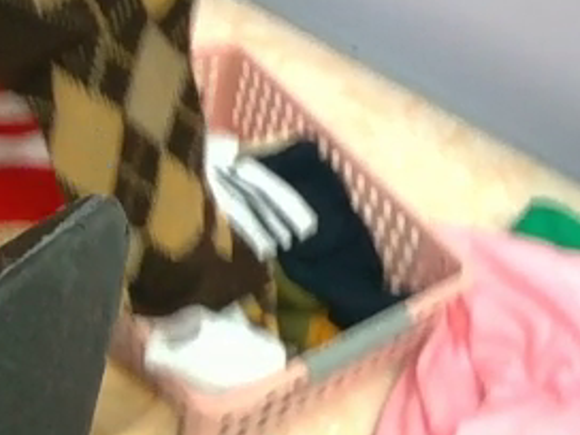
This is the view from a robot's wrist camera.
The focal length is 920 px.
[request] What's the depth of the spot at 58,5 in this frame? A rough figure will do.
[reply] 304 mm
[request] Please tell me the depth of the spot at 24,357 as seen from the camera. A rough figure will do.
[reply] 114 mm
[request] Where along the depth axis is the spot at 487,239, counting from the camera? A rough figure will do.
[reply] 672 mm
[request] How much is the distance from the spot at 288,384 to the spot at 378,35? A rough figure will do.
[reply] 537 mm
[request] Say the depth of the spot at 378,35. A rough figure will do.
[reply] 964 mm
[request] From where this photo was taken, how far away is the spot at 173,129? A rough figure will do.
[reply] 366 mm
